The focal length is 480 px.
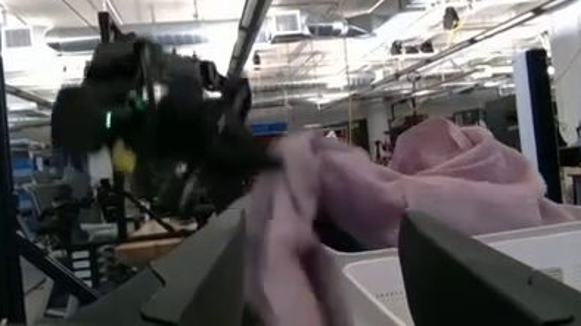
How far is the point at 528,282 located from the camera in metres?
0.071

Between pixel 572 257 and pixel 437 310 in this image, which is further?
pixel 572 257

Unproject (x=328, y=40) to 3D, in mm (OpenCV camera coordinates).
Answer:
(426, -1405, 5444)

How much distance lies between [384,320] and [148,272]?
22.3 centimetres

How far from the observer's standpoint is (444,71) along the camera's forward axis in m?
5.472

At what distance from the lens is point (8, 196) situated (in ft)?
2.377

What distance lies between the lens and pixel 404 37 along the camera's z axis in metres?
5.496

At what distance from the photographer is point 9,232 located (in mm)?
722

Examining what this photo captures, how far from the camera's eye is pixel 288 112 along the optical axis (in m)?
5.398

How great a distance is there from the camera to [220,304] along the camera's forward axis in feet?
0.269

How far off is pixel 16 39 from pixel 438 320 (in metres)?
5.872

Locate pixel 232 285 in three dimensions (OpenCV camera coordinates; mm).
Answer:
(-11, 23, 92)

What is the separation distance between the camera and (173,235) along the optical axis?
1964mm

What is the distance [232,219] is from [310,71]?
17.878 feet

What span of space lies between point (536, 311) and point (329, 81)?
5.475m

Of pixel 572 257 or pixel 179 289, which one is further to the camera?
pixel 572 257

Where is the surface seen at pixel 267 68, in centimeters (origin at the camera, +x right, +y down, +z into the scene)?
(-26.7, -108.3, 542.9)

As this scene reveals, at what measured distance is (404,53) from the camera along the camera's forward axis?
5.483 meters

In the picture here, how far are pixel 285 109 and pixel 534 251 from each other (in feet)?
16.655

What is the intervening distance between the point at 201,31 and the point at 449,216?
5146 millimetres
